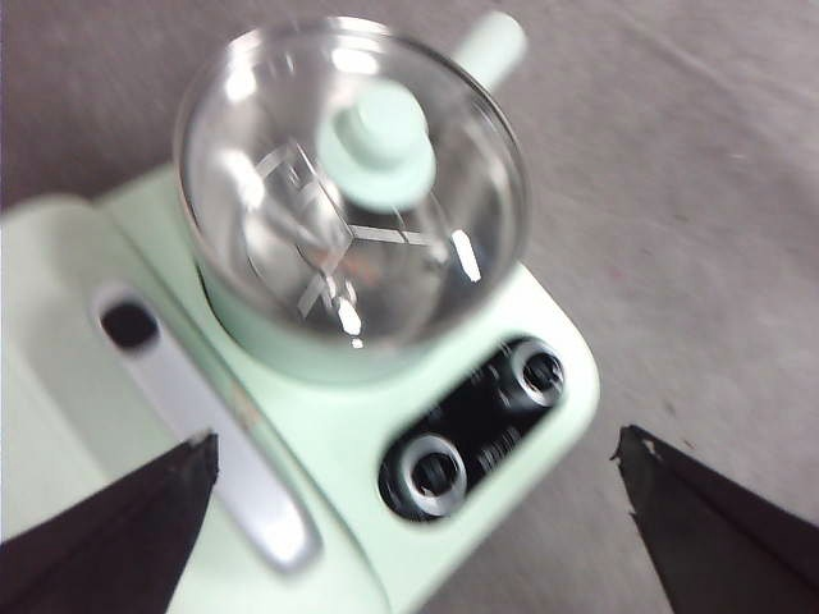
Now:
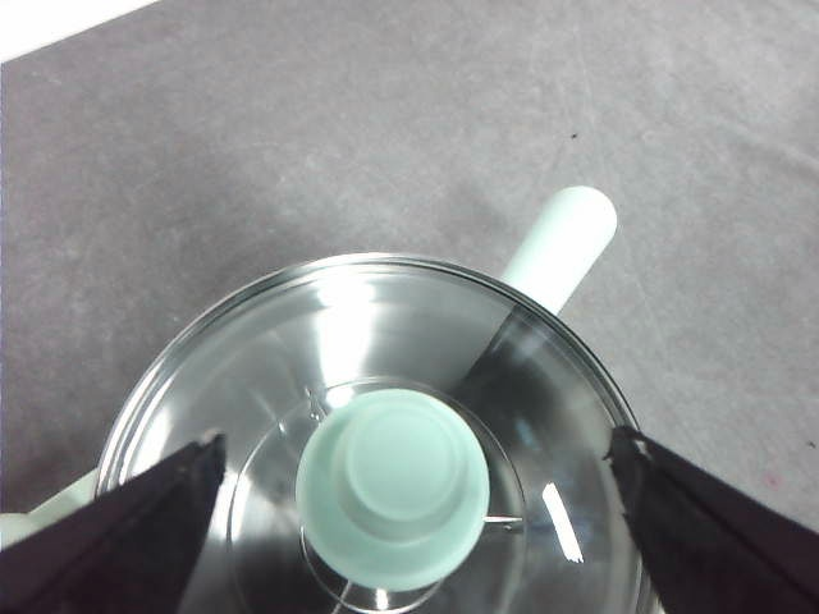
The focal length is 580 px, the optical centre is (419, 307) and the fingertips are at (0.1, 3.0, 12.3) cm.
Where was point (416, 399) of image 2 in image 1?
[401, 90]
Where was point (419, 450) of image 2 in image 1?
[400, 114]
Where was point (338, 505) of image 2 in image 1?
[348, 153]
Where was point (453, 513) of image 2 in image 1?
[413, 163]
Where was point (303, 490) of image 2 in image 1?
[325, 144]
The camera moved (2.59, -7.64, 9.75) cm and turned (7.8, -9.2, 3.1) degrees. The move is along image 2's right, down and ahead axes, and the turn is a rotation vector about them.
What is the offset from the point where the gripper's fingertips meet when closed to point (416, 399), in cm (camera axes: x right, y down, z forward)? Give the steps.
Same point in image 1: (401, 90)
Lens distortion: small
Corrected for the turn = (401, 90) rotated by (-7.8, 9.2, -3.1) degrees = (484, 174)
Disparity in y = 174 - 399 = -225 px
Pixels from centre = 174 - 307 = -133 px
Depth = (focal length × move down - pixels from centre × move ahead) / disparity = (580 × (-7.64) - (-133) × 9.75) / (-225) = (-4431.2 - (-1296.75)) / (-225) = -3134.45 / (-225) = 13.9 cm
Right of the camera = (x - centre x) × depth / focal length = (416 - 419) × 13.9 / 580 = -0.1 cm
Down from the camera = (y - centre y) × depth / focal length = (399 - 307) × 13.9 / 580 = 2.2 cm
From the fingertips = (right, down, depth) - fingertips = (-0.1, 2.2, 13.9) - (0.1, 3.0, 12.3) = (-0.2, -0.8, 1.6) cm
If I closed now, would that point be between the fingertips? no
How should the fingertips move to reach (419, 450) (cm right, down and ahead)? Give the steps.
Same point in image 1: (400, 114)
Lens distortion: small
Corrected for the turn = (400, 114) rotated by (-7.8, 9.2, -3.1) degrees = (485, 196)
Disparity in y = 196 - 450 = -254 px
Pixels from centre = 196 - 307 = -111 px
Depth = (focal length × move down - pixels from centre × move ahead) / disparity = (580 × (-7.64) - (-111) × 9.75) / (-254) = (-4431.2 - (-1082.25)) / (-254) = -3348.95 / (-254) = 13.2 cm
Right of the camera = (x - centre x) × depth / focal length = (419 - 419) × 13.2 / 580 = 0.0 cm
Down from the camera = (y - centre y) × depth / focal length = (450 - 307) × 13.2 / 580 = 3.3 cm
From the fingertips = (right, down, depth) - fingertips = (0.0, 3.3, 13.2) - (0.1, 3.0, 12.3) = (-0.1, 0.3, 0.9) cm
If I closed now, would that point be between the fingertips? maybe
